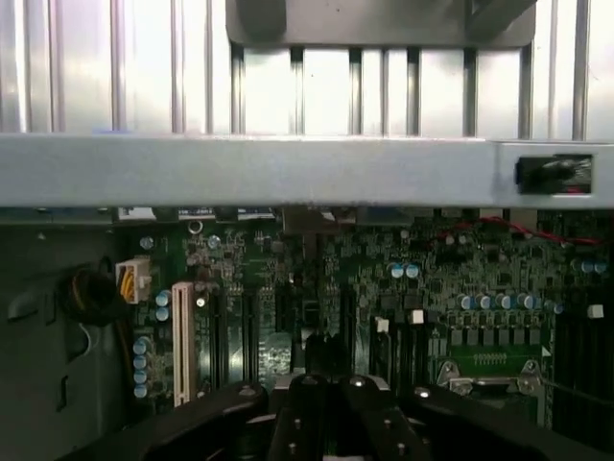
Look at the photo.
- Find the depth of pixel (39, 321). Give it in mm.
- Its depth is about 161 mm.
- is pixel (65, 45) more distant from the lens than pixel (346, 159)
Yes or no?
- yes
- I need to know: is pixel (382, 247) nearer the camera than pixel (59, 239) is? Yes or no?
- no
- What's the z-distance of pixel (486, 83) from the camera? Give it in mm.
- Around 259 mm.
